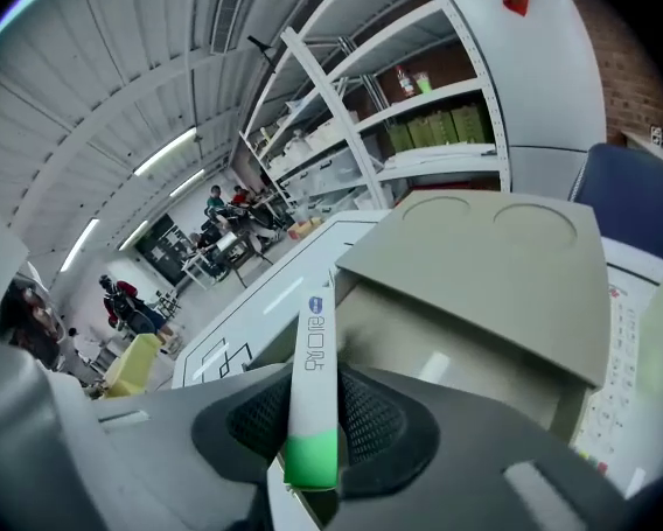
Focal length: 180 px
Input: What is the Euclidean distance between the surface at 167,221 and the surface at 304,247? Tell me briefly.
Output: Around 685.0 centimetres, point to point.
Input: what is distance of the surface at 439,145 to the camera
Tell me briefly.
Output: 105.4 centimetres or so.
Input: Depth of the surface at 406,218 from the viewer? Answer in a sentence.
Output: It's 21.2 centimetres away.
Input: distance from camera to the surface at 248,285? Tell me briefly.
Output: Around 249.1 centimetres.
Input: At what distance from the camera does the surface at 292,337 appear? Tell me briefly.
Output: Approximately 18.0 centimetres.
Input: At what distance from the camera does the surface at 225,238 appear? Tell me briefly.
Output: About 233.2 centimetres.
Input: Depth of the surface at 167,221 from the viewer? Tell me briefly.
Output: Roughly 443.1 centimetres from the viewpoint.
